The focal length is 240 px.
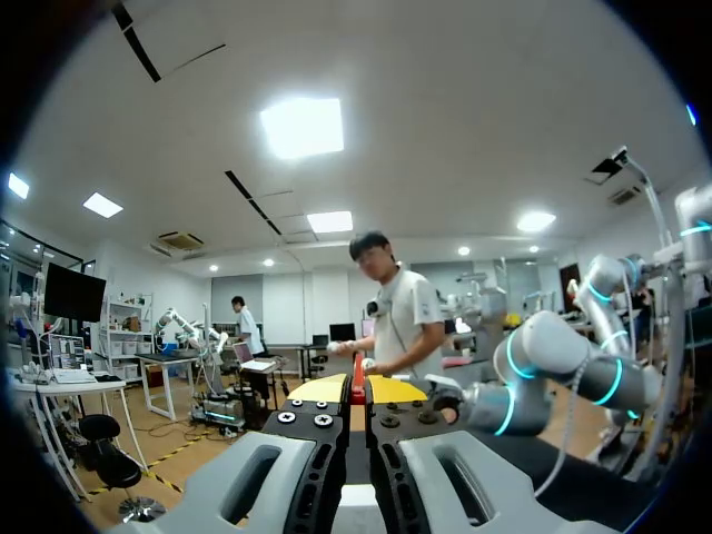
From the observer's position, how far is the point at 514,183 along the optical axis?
240.8 cm

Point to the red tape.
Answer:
[358, 375]

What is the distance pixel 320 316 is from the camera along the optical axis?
5.030 metres

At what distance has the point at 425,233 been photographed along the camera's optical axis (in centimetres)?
399.4

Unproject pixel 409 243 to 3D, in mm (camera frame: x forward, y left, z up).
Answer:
(4188, -882, 577)

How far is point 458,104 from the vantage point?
1.354 meters

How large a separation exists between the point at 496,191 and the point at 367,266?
2607mm

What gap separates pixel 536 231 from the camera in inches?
159.03

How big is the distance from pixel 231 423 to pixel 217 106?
9.443 feet

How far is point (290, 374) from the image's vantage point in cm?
467.0

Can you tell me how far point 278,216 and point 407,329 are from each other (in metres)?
2.610

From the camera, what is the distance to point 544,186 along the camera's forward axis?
7.819ft

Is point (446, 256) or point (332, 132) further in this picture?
point (446, 256)

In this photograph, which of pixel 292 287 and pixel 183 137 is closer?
pixel 183 137

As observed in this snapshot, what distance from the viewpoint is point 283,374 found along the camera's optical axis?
15.319 ft

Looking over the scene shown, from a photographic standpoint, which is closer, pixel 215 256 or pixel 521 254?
pixel 215 256

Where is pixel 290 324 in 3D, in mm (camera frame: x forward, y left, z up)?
(5045, 1573, -1106)

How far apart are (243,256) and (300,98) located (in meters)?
3.433
